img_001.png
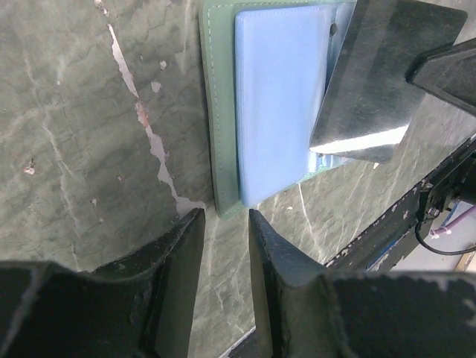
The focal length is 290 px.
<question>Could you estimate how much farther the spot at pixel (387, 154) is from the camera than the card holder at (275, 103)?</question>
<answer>40mm.</answer>
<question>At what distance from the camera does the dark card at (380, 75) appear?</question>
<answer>156mm.</answer>
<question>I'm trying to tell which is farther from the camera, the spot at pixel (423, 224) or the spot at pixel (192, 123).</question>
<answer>The spot at pixel (423, 224).</answer>
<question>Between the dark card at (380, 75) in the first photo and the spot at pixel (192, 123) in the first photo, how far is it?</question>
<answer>106mm.</answer>
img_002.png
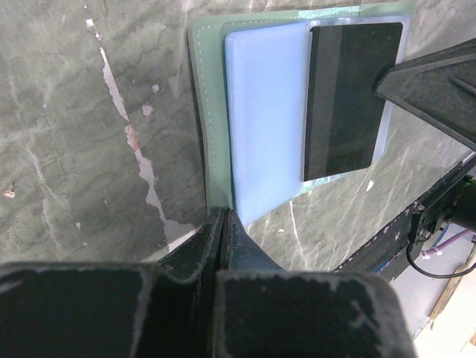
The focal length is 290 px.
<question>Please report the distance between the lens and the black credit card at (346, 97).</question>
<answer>163mm.</answer>
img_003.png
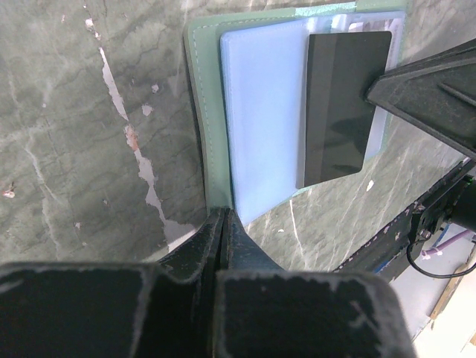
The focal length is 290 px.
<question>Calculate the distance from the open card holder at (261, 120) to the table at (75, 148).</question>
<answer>79mm.</answer>
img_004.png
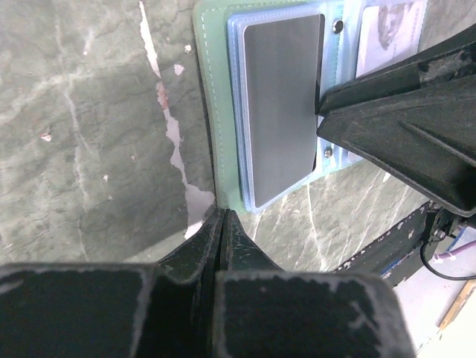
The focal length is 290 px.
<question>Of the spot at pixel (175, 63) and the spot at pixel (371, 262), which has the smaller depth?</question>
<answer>The spot at pixel (175, 63).</answer>
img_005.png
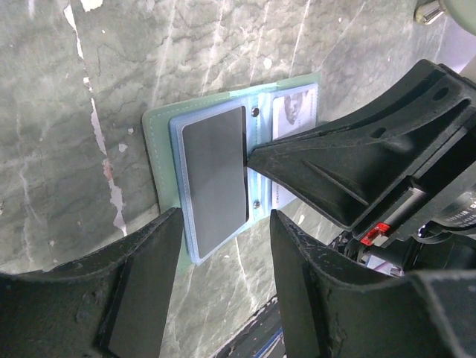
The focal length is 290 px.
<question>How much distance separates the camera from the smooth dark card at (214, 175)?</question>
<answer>177mm.</answer>
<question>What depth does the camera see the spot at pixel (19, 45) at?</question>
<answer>101mm.</answer>
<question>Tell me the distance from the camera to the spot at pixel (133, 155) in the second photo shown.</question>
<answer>116mm.</answer>
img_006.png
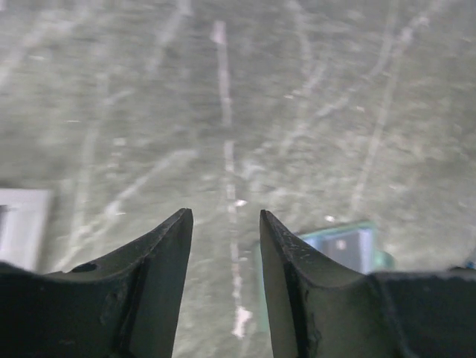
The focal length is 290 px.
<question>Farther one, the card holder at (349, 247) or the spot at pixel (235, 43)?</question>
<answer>The card holder at (349, 247).</answer>
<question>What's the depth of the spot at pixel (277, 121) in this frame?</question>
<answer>303mm.</answer>
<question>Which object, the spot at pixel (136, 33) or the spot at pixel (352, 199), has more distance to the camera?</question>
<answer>The spot at pixel (352, 199).</answer>
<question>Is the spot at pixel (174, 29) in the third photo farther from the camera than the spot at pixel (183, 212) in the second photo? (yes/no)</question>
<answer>No.</answer>
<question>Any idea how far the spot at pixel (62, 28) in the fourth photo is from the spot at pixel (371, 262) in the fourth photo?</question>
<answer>312mm.</answer>
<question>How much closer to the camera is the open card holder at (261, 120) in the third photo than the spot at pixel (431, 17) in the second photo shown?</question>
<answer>69mm.</answer>
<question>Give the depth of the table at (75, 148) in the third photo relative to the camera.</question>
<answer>102mm.</answer>
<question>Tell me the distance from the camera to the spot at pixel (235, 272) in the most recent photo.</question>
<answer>306mm.</answer>
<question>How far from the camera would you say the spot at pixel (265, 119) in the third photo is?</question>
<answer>139mm.</answer>
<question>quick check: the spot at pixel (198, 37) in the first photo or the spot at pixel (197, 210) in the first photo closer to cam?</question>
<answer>The spot at pixel (198, 37) in the first photo.</answer>
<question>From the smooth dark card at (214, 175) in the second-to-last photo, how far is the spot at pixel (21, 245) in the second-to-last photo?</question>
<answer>100mm.</answer>
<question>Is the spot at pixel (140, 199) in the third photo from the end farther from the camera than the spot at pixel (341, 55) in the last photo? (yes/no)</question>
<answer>No.</answer>
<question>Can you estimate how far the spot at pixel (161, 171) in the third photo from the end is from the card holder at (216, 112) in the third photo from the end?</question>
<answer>35mm.</answer>
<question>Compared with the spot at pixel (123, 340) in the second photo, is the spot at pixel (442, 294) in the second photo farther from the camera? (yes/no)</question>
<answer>Yes.</answer>
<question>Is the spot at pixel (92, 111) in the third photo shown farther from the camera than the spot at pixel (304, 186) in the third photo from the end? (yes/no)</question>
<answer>No.</answer>
